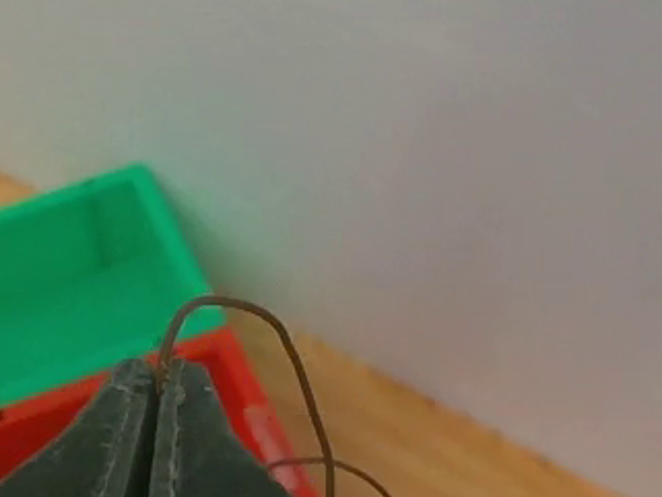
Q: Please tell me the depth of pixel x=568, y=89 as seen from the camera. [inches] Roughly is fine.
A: 14 inches
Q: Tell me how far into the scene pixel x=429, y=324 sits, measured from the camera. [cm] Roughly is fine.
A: 48 centimetres
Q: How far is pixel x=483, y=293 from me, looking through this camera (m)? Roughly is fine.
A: 0.44 metres
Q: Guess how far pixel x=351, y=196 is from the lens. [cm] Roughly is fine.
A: 44 centimetres
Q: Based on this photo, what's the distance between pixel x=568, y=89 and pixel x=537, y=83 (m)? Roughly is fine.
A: 0.01 metres
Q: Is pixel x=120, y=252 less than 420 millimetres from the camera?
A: No
